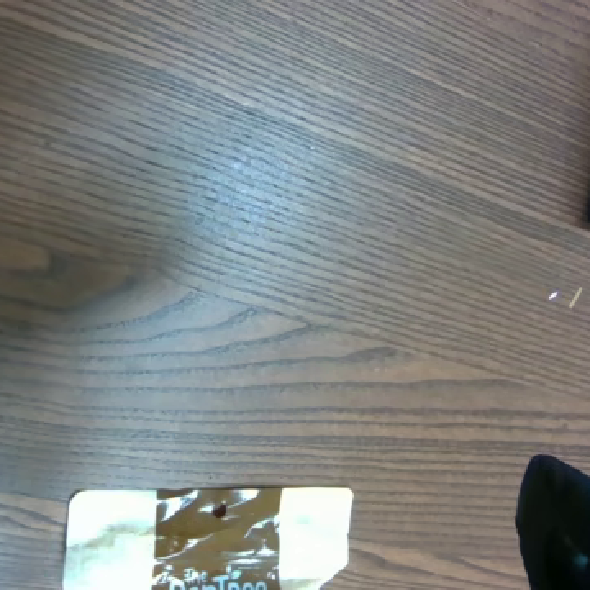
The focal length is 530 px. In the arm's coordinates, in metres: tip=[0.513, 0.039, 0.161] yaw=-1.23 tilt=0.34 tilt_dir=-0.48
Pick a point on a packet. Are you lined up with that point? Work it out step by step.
Packet: pixel (233, 538)
Going straight down, the gripper lands at: (138, 290)
Gap right in the image ≈ 0.048 m
Gap up in the image ≈ -0.145 m
Image right, in the arm's axes = (cos(yaw), sin(yaw)) = (cos(-1.23), sin(-1.23)) = (0.334, -0.942)
Image up, in the arm's axes = (-sin(yaw), cos(yaw)) = (0.942, 0.334)
Move = gap right × image right + gap up × image up = 0.048 × (0.334, -0.942) + (-0.145) × (0.942, 0.334) = (-0.121, -0.094) m
New position = tip + move = (0.513, 0.039) + (-0.121, -0.094) = (0.392, -0.055) m
Distance to move = √((-0.121)² + (-0.094)²) = 0.153 m
Lined up (within 0.02 m)? 0.153 ≥ 0.02, so no
